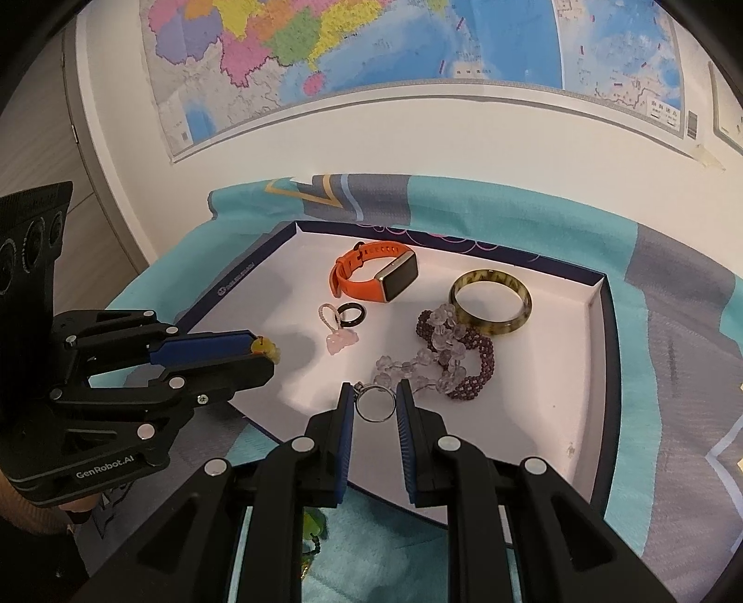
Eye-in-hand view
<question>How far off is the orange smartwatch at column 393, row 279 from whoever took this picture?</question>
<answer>The orange smartwatch at column 393, row 279 appears at a camera distance of 206 millimeters.</answer>
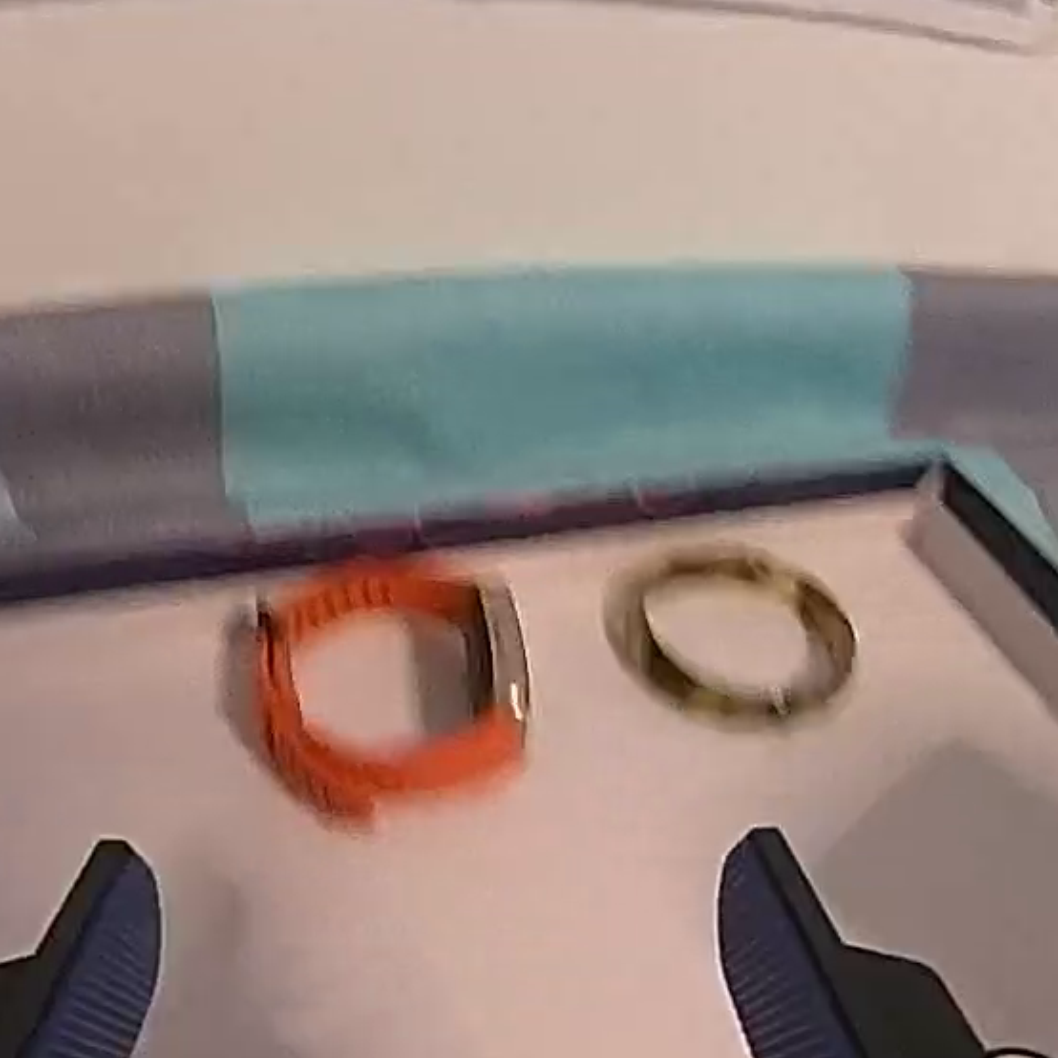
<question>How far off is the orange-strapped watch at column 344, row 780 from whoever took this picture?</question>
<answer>The orange-strapped watch at column 344, row 780 appears at a camera distance of 240 millimeters.</answer>
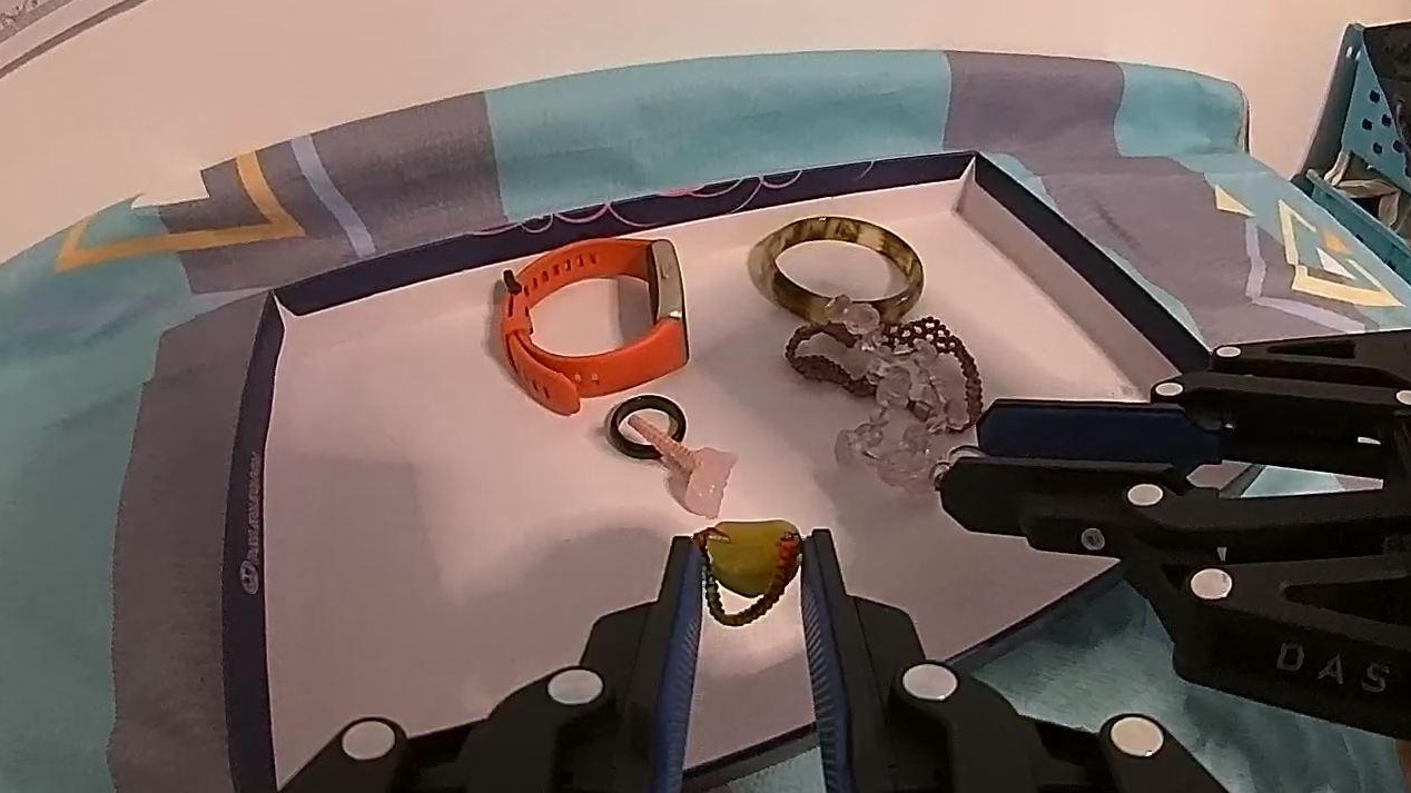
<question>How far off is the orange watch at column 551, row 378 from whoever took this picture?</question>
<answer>The orange watch at column 551, row 378 appears at a camera distance of 193 millimeters.</answer>
